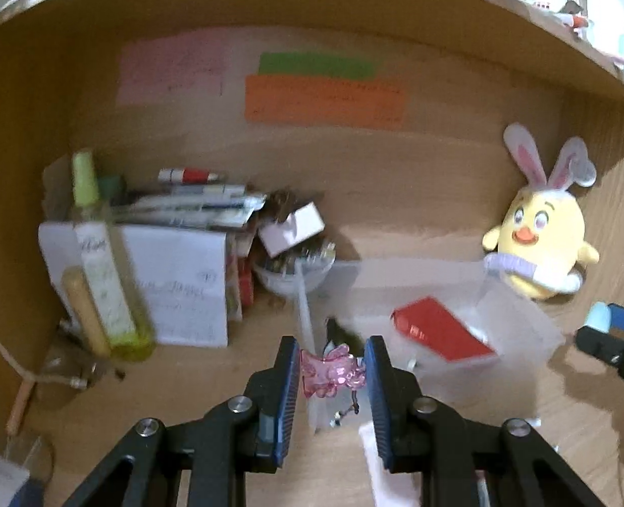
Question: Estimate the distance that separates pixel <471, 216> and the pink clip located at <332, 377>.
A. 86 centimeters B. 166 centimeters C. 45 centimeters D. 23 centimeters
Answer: C. 45 centimeters

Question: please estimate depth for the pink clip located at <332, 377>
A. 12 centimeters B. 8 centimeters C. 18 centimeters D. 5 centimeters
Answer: A. 12 centimeters

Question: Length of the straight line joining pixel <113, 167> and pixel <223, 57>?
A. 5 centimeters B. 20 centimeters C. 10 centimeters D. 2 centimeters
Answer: B. 20 centimeters

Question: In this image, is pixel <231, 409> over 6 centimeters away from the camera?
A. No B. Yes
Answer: B. Yes

